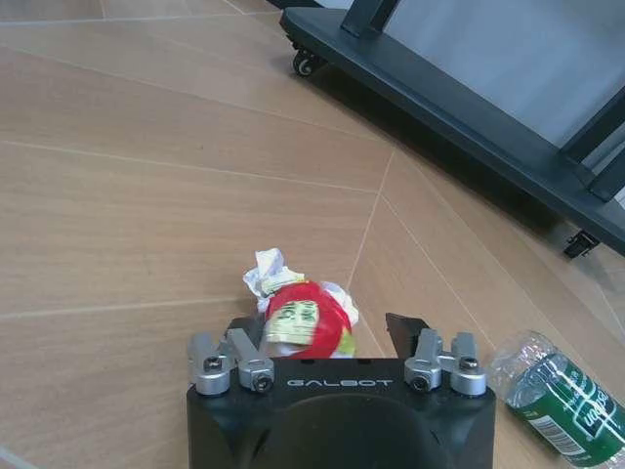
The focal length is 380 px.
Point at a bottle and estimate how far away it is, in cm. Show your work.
Pixel: (541, 385)
Opposite edges: (539, 433), (589, 378)
Size in the image = sqrt((589 - 539)^2 + (433 - 378)^2) = 74 px
Real size ≈ 5.5 cm
Depth = focal length * real size / size in the image = 380 * 5.5 / 74 = 28.2 cm
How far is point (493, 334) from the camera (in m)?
0.377
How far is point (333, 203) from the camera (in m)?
0.408
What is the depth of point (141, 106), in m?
0.368
